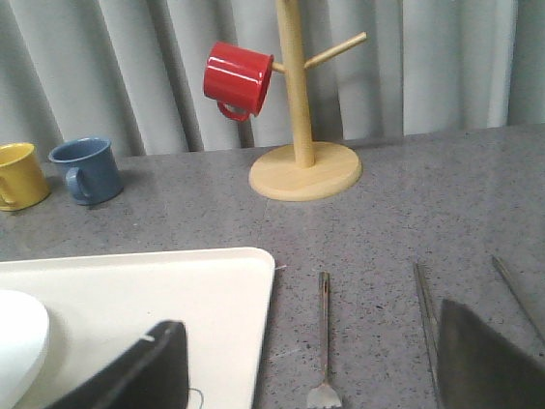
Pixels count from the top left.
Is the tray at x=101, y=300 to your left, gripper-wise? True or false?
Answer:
true
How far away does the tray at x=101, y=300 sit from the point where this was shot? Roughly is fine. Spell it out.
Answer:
forty-five centimetres
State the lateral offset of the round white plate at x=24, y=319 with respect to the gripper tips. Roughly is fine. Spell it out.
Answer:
left twenty-five centimetres
